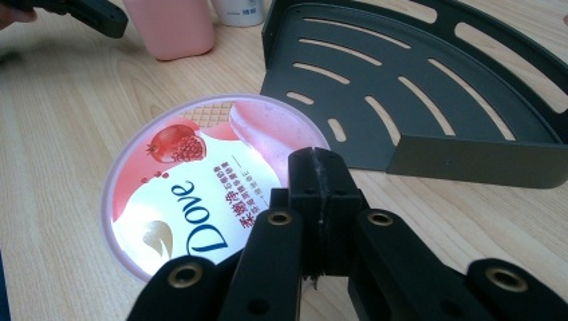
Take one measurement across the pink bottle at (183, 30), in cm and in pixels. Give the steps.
Actual size ≈ 6.7 cm
Endpoints: (137, 30), (213, 30)
Size in the image = 213 - 137 = 76 px
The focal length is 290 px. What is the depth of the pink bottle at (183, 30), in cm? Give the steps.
Depth = focal length × actual size / size in the image = 290 × 6.7 / 76 = 25.6 cm
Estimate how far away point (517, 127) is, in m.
0.213
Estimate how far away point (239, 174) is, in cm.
11.9
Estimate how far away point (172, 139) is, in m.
0.133
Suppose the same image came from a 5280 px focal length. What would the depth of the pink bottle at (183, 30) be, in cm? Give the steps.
Depth = focal length × actual size / size in the image = 5280 × 6.7 / 76 = 465.5 cm
